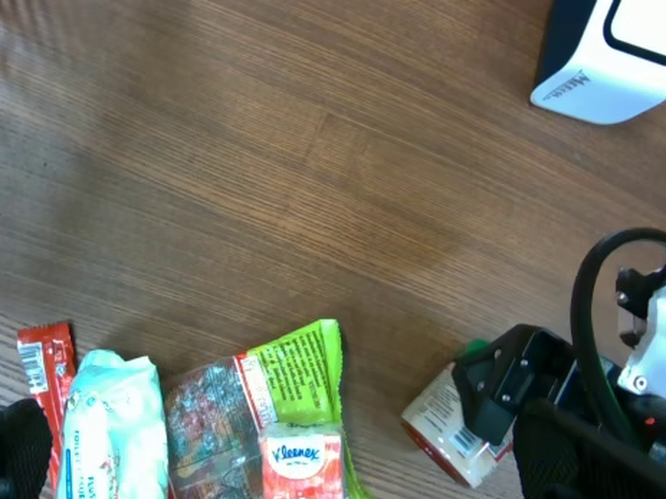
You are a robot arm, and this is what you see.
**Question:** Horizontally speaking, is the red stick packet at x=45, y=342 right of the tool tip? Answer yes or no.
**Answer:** no

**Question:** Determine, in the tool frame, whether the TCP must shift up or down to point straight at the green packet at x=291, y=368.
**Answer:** down

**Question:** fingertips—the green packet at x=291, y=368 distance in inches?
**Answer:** 8.8 inches

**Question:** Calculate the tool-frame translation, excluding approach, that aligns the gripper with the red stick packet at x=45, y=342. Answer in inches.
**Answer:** left 6.3 inches / down 4.5 inches

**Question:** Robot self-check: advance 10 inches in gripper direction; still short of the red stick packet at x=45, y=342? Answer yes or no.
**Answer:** no

